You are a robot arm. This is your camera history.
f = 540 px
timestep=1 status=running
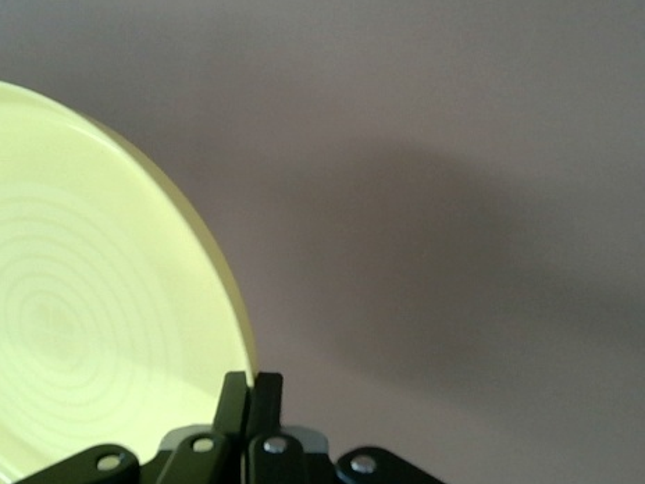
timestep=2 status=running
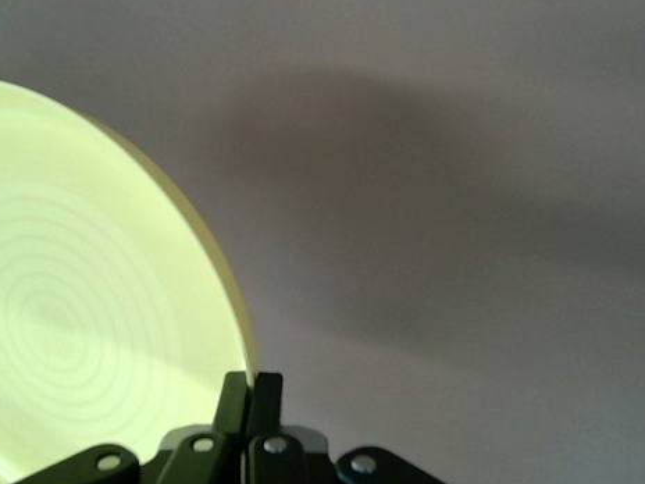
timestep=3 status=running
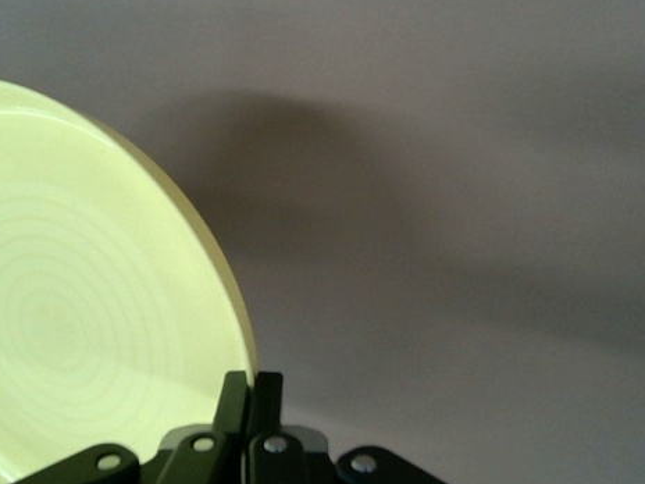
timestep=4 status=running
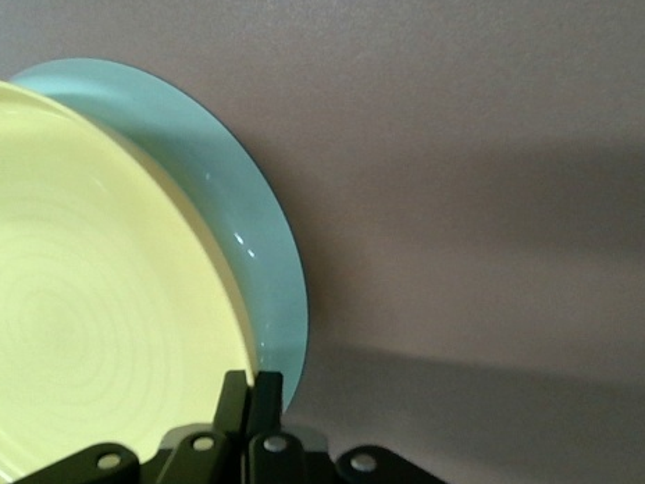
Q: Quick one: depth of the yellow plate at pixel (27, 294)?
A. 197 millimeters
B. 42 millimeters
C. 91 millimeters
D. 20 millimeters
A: A. 197 millimeters
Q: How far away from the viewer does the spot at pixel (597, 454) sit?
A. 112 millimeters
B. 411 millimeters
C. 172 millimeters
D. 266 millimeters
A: C. 172 millimeters
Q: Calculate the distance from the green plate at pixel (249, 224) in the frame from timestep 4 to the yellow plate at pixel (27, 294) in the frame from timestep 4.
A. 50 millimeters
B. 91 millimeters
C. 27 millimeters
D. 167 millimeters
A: B. 91 millimeters
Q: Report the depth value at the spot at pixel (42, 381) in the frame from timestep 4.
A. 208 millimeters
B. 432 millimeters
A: A. 208 millimeters
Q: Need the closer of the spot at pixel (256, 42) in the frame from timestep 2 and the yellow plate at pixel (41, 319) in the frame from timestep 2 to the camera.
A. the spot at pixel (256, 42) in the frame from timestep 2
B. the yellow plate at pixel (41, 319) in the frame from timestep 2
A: B. the yellow plate at pixel (41, 319) in the frame from timestep 2
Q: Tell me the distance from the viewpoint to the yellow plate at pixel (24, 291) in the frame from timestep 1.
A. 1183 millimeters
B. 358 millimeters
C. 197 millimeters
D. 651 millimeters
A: C. 197 millimeters
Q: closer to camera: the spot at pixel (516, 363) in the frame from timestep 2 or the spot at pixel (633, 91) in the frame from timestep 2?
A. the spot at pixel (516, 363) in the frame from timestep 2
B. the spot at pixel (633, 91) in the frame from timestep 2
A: B. the spot at pixel (633, 91) in the frame from timestep 2
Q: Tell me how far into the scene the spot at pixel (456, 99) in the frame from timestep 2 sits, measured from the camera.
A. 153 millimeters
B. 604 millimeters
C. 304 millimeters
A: C. 304 millimeters
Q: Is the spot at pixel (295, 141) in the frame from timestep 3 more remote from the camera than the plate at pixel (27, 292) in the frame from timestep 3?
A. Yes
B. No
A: A. Yes
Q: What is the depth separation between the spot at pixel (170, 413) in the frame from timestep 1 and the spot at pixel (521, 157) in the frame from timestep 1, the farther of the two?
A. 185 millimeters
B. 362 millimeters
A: A. 185 millimeters
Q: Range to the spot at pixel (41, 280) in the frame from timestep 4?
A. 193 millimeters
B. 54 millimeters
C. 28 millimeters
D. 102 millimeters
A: A. 193 millimeters
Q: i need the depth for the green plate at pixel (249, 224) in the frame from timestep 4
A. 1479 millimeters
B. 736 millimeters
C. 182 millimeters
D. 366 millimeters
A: C. 182 millimeters
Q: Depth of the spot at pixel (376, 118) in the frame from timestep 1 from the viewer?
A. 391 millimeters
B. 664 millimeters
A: A. 391 millimeters
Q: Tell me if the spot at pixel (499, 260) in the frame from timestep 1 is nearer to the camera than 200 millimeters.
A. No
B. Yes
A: A. No
